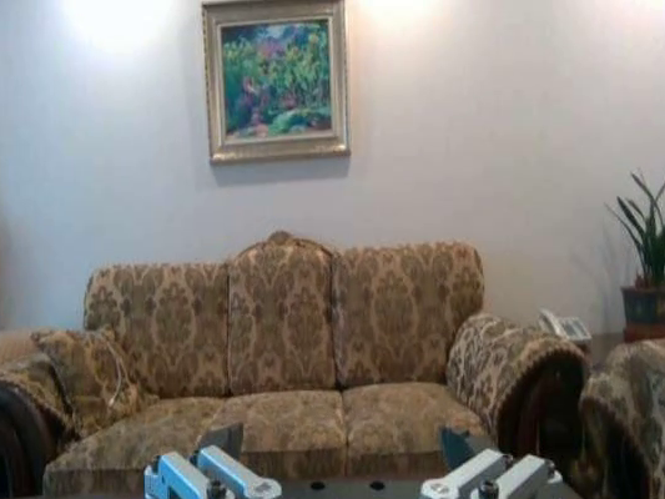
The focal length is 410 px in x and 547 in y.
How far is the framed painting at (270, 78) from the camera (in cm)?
225.9
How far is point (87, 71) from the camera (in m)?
2.271
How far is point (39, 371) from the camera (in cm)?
158.2
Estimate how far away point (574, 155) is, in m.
2.206
